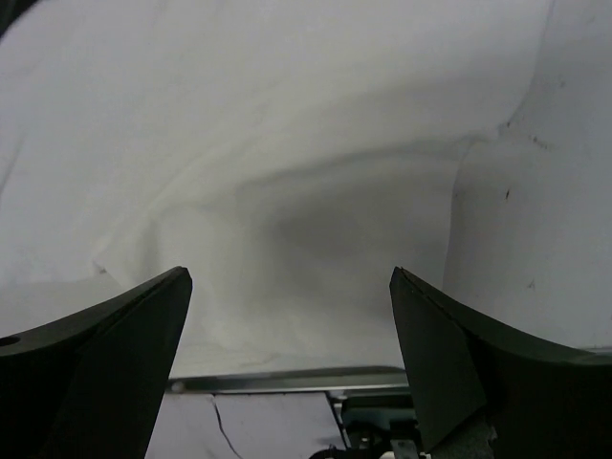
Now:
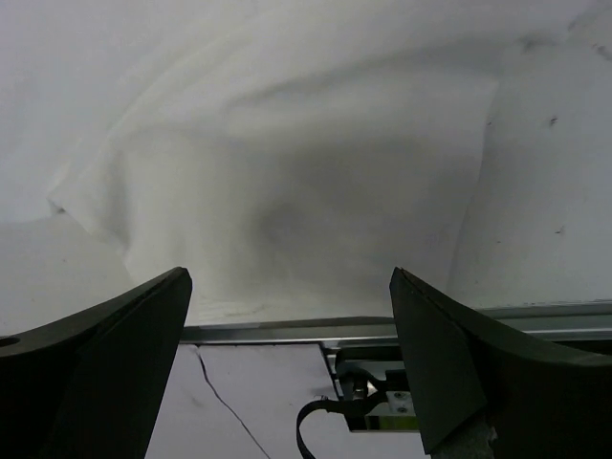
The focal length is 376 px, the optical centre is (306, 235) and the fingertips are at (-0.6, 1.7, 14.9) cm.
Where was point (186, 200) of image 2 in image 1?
[206, 260]
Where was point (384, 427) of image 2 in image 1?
out of view
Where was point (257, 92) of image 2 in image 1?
[262, 178]
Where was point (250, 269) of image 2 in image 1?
[260, 319]
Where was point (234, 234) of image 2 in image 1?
[246, 289]
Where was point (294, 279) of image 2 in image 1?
[301, 328]
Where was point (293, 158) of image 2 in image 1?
[293, 226]
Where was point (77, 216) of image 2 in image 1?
[115, 275]
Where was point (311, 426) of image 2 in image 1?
out of view
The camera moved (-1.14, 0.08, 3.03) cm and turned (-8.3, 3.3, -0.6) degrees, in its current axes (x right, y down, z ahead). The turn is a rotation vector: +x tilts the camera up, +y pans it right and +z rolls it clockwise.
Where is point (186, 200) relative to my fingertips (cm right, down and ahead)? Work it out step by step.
In image 1: (206, 260)
Lens distortion: small
Corrected for the turn = (206, 260) rotated by (8.3, -3.3, 0.6) degrees = (182, 204)
Shift in x = 182 − 186 = -4 px, too small to triangulate
Depth by eye ≈ 18.7 cm
Right of the camera = (x − centre x) × depth / focal length = (186 − 306) × 18.7 / 376 = -6.0 cm
Down from the camera = (y − centre y) × depth / focal length = (200 − 235) × 18.7 / 376 = -1.7 cm
From the fingertips = (right, down, depth) − fingertips = (-6.0, -1.7, 18.7) − (-0.6, 1.7, 14.9) = (-5.4, -3.4, 3.8) cm
Between the fingers? no
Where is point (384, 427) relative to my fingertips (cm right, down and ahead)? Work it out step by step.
In image 1: out of view, so can't triangulate
Depth by eye ≈ 30.4 cm
Right of the camera ≈ 6.4 cm
Down from the camera ≈ 15.8 cm
From the fingertips = (right, down, depth) − fingertips = (6.4, 15.8, 30.4) − (-0.6, 1.7, 14.9) = (7.0, 14.1, 15.5) cm
Between the fingers? no
